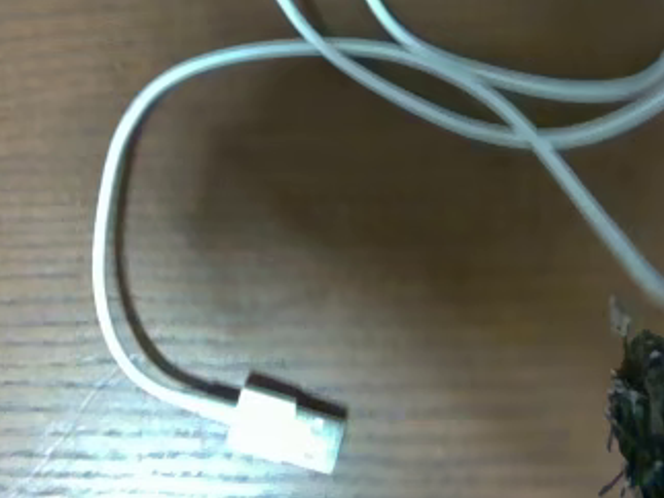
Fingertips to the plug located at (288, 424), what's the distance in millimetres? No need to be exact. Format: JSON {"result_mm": 70}
